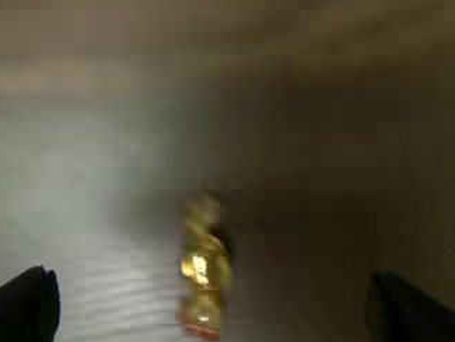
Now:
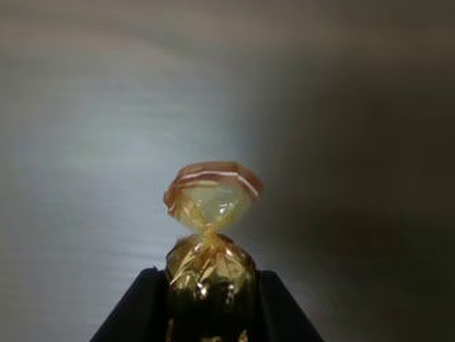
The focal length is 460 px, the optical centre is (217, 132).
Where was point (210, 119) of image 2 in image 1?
[12, 183]
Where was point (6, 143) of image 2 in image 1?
out of view
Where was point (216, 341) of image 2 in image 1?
moved
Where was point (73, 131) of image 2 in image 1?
out of view
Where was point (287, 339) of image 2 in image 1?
on the gripper
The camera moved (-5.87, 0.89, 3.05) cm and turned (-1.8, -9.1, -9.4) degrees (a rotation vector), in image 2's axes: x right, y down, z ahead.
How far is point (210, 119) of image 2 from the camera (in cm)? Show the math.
Match in image 1: (12, 183)
Lens distortion: small
With the camera's turn undone = (12, 183) rotated by (1.8, 9.1, 9.4) degrees = (90, 140)
Shift in x = 90 − 210 = -120 px
Pixels from centre = 90 − 217 = -127 px
Depth = (focal length × move right − pixels from centre × move ahead) ÷ shift = (460 × (-5.87) − (-127) × 3.05) ÷ (-120) = (-2700.2 − (-387.35)) ÷ (-120) = -2312.85 ÷ (-120) = 19.3 cm
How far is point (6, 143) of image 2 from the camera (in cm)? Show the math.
Match in image 1: out of view, so can't triangulate
Estimated depth ≈ 19.9 cm
